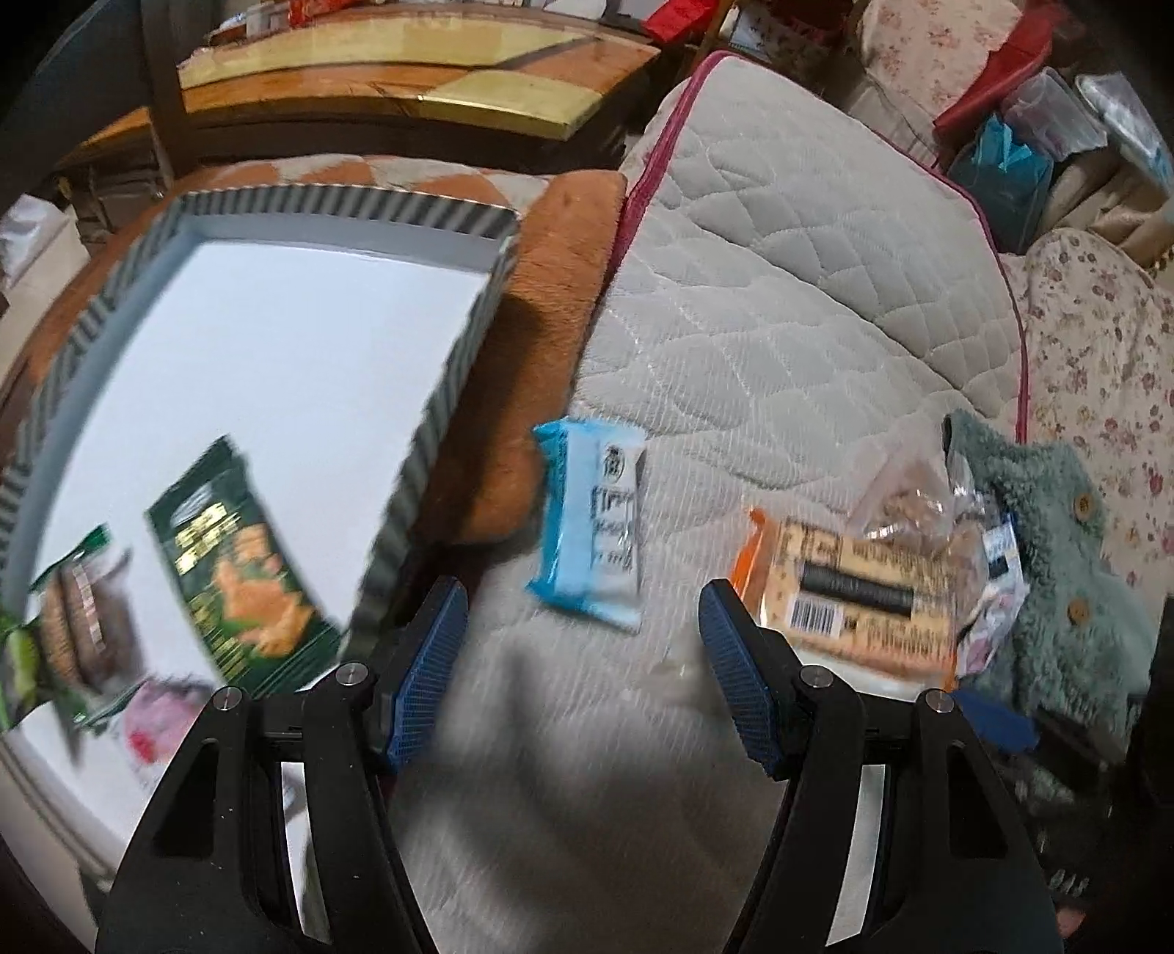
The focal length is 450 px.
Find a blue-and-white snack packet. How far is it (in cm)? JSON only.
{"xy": [591, 525], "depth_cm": 16.4}
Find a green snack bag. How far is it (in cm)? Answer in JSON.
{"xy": [235, 566], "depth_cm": 11.8}
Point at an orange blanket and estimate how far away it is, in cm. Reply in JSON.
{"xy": [558, 294], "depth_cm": 22.0}
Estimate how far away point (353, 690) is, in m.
0.07
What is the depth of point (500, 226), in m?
0.17
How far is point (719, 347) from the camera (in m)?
0.26
